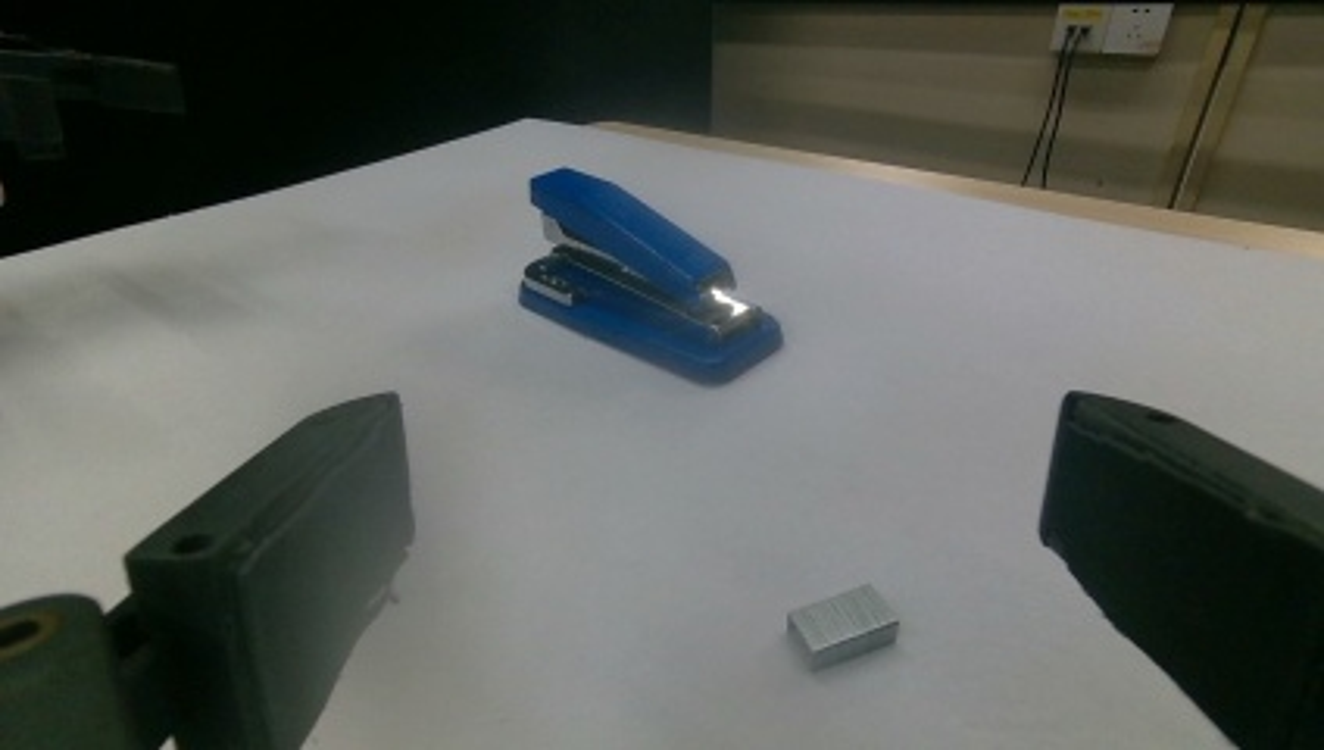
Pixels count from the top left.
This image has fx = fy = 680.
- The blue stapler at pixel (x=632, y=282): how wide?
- about 0.06 m
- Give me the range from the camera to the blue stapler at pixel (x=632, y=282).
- about 0.30 m
